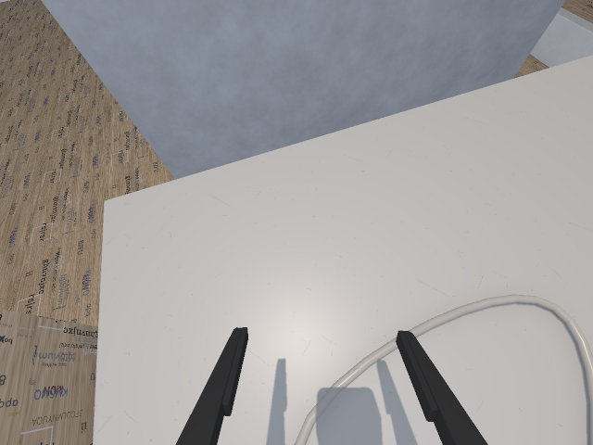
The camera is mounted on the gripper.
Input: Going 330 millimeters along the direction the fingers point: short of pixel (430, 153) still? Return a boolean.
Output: false
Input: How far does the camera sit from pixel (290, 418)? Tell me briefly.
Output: Around 177 millimeters.
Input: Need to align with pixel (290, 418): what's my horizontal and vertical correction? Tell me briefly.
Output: Go 16 millimeters to the left and 104 millimeters down.
